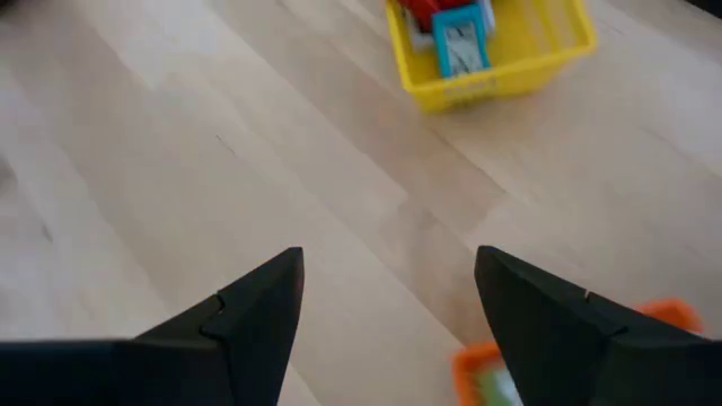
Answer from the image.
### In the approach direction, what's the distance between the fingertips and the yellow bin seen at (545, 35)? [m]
0.181 m.

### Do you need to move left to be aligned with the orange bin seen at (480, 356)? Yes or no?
No.

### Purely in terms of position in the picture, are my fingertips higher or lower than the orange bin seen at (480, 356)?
Higher.

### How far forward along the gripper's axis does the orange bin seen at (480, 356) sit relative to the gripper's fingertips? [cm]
4.7 cm.

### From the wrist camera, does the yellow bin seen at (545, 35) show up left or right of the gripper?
Right.

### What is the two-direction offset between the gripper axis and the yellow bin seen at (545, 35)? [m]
0.118 m right / 0.075 m up.

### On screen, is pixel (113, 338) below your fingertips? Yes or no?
Yes.

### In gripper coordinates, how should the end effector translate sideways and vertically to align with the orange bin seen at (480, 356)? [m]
0.049 m right / 0.081 m down.

